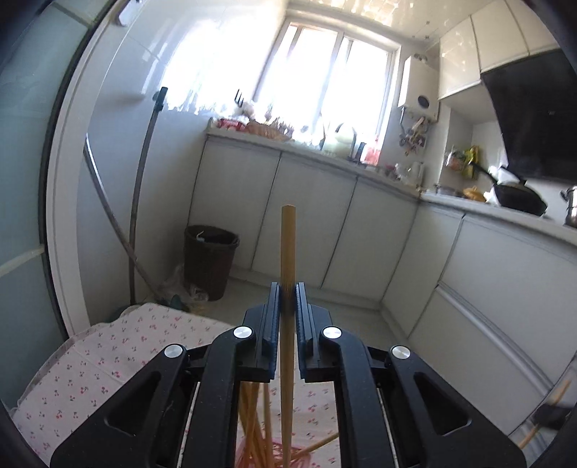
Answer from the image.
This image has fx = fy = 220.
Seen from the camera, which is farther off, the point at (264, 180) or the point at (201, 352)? the point at (264, 180)
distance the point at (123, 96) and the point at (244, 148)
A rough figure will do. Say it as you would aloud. sixty-nine centimetres
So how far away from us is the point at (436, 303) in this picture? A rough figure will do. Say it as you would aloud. seventy-six centimetres
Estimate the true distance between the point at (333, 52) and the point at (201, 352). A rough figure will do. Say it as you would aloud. two hundred seventeen centimetres
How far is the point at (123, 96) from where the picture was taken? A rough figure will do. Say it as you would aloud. thirty-six centimetres
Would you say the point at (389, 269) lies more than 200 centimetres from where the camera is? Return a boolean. false
